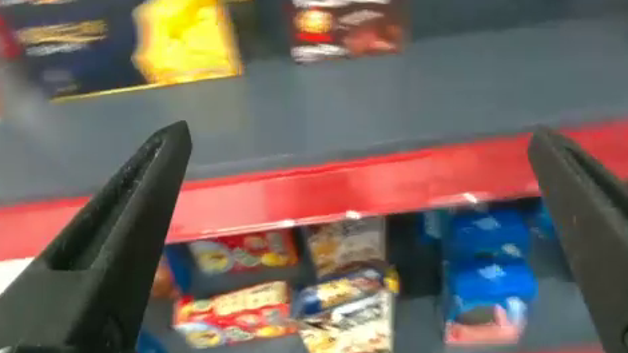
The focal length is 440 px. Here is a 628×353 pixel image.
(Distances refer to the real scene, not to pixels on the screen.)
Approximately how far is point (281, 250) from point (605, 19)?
1.579ft

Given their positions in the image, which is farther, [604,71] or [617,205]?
[604,71]

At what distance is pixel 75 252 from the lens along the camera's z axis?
3.27 inches

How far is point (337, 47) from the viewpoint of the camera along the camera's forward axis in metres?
0.35

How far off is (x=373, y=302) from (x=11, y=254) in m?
0.35

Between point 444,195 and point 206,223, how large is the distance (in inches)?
6.50

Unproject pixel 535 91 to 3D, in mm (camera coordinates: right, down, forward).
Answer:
(162, -62, 313)

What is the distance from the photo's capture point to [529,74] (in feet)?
1.07

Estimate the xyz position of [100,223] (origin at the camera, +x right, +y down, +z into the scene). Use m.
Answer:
(-0.043, 0.010, 0.089)

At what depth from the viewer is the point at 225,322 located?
579mm

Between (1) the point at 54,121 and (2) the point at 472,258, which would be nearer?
(1) the point at 54,121

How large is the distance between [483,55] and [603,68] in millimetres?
89

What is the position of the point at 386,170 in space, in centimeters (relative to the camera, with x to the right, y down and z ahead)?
(4.9, -0.4, 29.0)

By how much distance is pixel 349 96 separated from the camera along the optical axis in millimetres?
329

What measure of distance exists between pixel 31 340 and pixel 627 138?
1.129ft

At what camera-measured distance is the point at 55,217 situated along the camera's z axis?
30.0 centimetres

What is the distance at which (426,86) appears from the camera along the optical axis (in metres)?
0.33

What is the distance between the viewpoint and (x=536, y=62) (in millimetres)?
336

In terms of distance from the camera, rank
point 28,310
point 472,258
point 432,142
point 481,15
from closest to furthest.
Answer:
1. point 28,310
2. point 432,142
3. point 481,15
4. point 472,258

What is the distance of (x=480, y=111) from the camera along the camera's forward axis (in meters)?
0.30

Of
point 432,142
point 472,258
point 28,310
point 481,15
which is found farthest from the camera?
point 472,258

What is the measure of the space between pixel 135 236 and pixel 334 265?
568 mm

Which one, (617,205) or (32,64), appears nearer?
(617,205)
